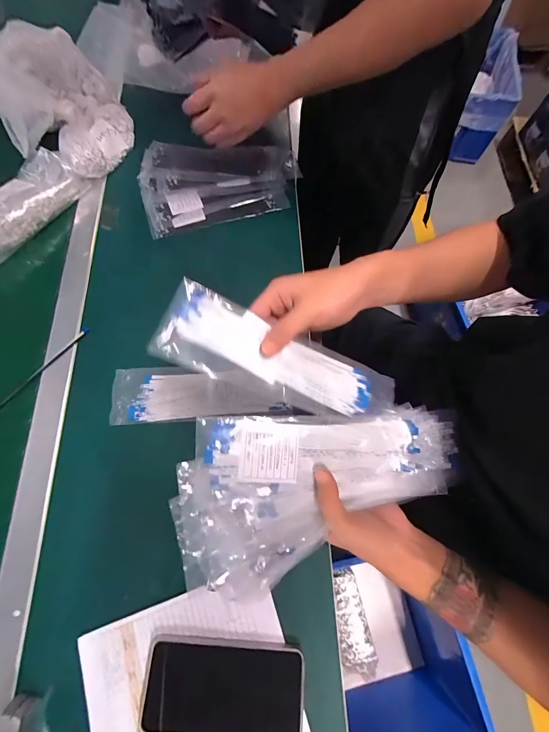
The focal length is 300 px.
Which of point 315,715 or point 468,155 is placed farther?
point 468,155

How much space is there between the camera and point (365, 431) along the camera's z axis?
0.309 metres

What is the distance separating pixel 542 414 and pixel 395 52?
1.572ft

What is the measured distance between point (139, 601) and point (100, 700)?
0.298 feet

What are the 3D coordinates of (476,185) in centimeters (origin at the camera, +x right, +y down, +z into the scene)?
(110.7, -99.2, 165.0)

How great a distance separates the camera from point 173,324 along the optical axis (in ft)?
0.886

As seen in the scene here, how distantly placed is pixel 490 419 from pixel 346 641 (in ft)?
2.618

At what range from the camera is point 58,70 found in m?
0.534

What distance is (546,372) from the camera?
38.4cm

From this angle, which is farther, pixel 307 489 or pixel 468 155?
pixel 468 155

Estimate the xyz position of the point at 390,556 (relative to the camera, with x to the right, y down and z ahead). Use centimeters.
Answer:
(10.8, 17.7, 27.8)

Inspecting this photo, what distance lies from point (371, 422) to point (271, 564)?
6.40 inches

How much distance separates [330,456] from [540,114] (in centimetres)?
203.2

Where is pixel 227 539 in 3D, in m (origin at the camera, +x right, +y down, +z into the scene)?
(-0.041, 0.151, 0.263)

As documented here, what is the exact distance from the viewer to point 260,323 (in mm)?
304

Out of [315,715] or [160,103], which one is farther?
[160,103]

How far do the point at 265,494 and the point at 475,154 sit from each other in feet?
6.534

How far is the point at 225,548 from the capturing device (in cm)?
26.0

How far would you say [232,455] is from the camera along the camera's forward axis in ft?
0.916

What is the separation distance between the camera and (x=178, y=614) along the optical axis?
1.124 feet

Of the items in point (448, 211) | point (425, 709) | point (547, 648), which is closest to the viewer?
point (547, 648)

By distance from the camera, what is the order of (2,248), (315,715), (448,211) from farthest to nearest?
(448,211) → (2,248) → (315,715)

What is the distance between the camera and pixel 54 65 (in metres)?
0.530
